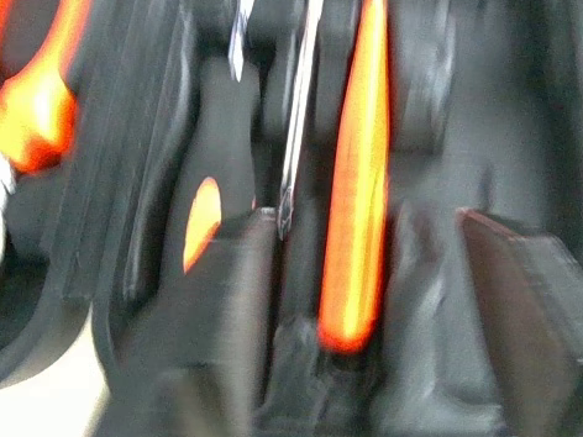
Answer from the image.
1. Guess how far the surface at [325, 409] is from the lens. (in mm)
117 mm
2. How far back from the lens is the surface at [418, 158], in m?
0.142 m
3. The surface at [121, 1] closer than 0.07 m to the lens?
no
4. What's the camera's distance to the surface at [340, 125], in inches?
5.5 in
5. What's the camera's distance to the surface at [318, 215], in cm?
13.4 cm
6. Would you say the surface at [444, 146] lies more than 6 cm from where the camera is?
yes
